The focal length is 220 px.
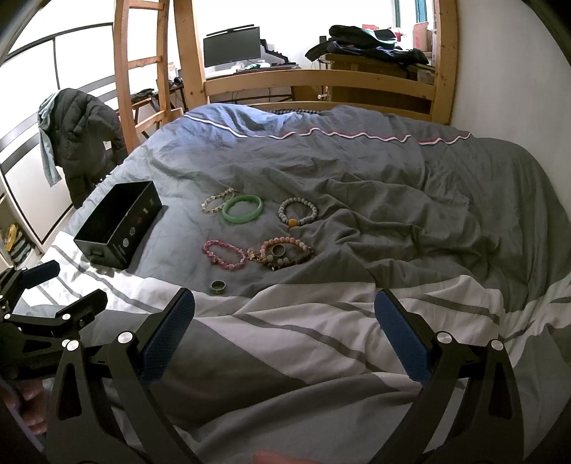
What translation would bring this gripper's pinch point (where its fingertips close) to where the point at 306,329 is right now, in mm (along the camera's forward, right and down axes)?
(71, 19, 61)

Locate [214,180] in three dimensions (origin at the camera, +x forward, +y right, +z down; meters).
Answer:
(0.429, -0.146, -0.102)

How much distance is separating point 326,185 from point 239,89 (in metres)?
0.685

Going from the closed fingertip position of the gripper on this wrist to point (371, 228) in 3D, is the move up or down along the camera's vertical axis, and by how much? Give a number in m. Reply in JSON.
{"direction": "up", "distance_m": 0.040}

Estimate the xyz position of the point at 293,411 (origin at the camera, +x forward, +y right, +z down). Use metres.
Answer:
(0.138, 0.007, 0.150)

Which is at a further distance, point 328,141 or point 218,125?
point 218,125

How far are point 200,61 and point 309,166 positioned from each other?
29.63 inches

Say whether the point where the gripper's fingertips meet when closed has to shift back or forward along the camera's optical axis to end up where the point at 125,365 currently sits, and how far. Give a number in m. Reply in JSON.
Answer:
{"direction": "back", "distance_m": 0.082}

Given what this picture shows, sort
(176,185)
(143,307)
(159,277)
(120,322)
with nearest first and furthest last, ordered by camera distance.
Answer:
(120,322) → (143,307) → (159,277) → (176,185)

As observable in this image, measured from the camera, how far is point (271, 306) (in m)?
0.234

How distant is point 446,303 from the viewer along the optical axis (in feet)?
0.636

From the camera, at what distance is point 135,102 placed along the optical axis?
1361 millimetres

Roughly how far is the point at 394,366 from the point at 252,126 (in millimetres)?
681

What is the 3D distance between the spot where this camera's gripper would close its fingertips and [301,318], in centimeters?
10.8

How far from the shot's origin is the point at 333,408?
0.137 meters

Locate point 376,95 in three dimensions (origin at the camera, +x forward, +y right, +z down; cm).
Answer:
(77.1, 39.7, -58.8)

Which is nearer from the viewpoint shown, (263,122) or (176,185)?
(176,185)

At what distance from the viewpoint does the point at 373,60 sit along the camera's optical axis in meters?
0.657

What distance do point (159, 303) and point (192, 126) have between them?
527mm

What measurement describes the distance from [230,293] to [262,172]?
0.815 feet

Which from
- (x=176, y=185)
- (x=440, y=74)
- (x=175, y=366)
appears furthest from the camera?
(x=440, y=74)

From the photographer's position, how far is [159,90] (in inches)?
28.18

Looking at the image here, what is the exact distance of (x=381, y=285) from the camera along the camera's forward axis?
25.1 cm

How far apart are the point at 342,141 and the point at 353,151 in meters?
0.057

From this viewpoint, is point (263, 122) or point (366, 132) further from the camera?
point (263, 122)

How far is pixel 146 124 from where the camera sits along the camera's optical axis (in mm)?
683

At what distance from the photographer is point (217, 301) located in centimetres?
24.5
